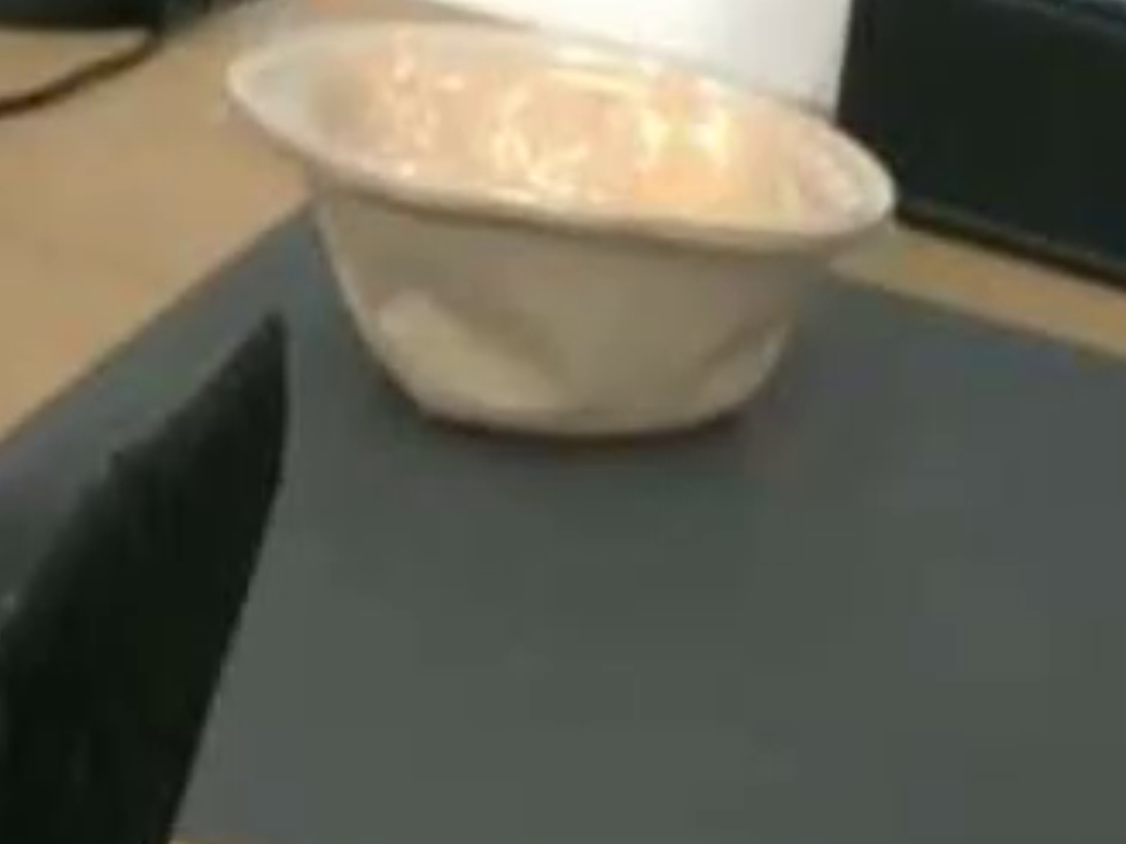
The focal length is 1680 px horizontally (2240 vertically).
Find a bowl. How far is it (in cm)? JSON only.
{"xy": [563, 263], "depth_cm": 48.3}
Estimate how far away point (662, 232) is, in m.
0.478
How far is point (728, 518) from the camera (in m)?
0.510
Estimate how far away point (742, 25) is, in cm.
92.8
